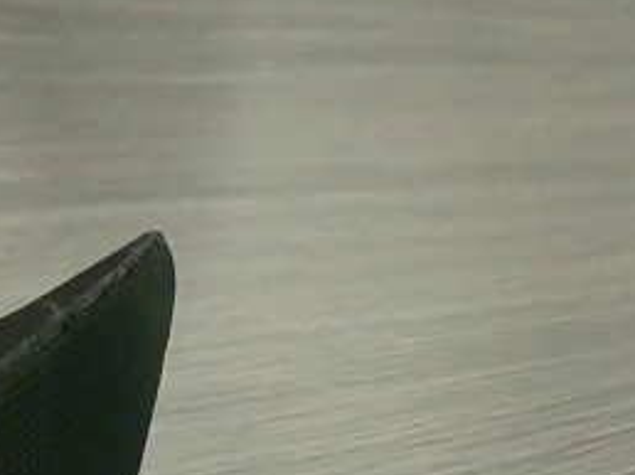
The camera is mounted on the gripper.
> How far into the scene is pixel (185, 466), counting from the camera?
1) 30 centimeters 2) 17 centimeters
1
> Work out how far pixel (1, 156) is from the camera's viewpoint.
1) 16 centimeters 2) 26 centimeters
2
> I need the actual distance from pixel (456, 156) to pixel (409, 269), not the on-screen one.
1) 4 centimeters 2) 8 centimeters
1
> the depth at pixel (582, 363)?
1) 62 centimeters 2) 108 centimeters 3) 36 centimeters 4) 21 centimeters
3
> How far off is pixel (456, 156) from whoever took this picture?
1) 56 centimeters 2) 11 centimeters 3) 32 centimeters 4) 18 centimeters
3
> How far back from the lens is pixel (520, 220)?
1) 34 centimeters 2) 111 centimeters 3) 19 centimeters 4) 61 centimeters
1
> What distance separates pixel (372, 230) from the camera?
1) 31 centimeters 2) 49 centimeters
1
